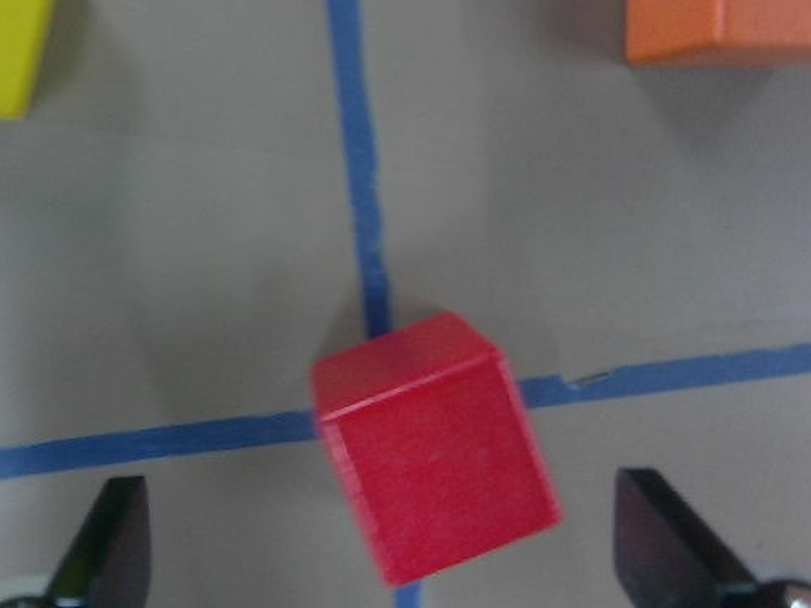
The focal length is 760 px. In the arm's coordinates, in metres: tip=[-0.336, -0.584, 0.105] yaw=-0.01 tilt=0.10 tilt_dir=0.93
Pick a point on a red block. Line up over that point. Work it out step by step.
Red block: pixel (427, 434)
Spot straight below the gripper: (356, 430)
Gap right in the picture ≈ 0.019 m
Gap up in the picture ≈ -0.002 m
Picture right, in the arm's axes = (cos(yaw), sin(yaw)) = (cos(-0.01), sin(-0.01)) = (1.000, -0.010)
Picture up, in the arm's axes = (-sin(yaw), cos(yaw)) = (0.010, 1.000)
Move = gap right × picture right + gap up × picture up = 0.019 × (1.000, -0.010) + (-0.002) × (0.010, 1.000) = (0.019, -0.002) m
New position = tip + move = (-0.336, -0.584) + (0.019, -0.002) = (-0.317, -0.586) m
Distance to move = √(0.019² + (-0.002)²) = 0.019 m
Already lined up (within 0.02 m)? 0.019 < 0.02, so yes
